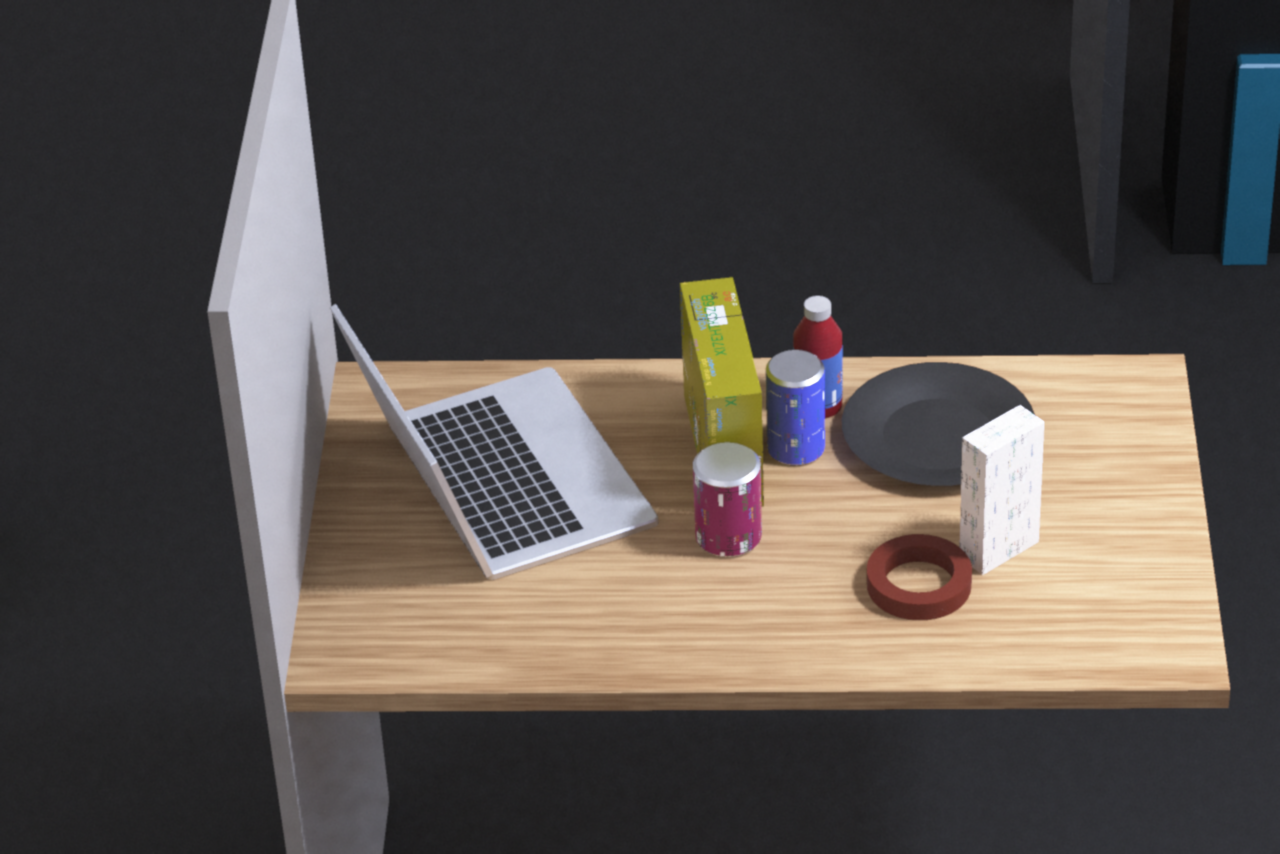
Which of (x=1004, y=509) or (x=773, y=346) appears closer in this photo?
(x=1004, y=509)

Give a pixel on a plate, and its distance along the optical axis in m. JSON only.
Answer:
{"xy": [924, 418], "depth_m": 4.077}

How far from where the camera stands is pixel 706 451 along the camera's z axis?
3882 millimetres

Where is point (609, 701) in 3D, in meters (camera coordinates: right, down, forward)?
(-0.032, 0.292, 3.764)

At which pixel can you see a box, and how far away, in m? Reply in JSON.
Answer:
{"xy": [1001, 488], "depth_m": 3.812}

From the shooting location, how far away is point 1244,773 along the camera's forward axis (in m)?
4.672

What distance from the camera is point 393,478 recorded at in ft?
13.244

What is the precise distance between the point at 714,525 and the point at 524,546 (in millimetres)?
214

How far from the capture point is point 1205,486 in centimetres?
511.8

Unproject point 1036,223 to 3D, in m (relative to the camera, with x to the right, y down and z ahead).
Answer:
(0.630, -0.323, 5.623)

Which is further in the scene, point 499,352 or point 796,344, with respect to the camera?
point 499,352

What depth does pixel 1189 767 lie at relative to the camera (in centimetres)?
468.4

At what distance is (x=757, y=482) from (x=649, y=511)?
154mm

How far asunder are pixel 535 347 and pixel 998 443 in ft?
5.721

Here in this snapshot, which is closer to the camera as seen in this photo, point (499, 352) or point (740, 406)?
point (740, 406)

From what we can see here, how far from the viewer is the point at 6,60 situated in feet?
19.998

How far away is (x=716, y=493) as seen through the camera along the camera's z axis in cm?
385.0

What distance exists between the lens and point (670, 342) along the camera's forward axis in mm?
5424

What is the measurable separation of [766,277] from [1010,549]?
1.711 m
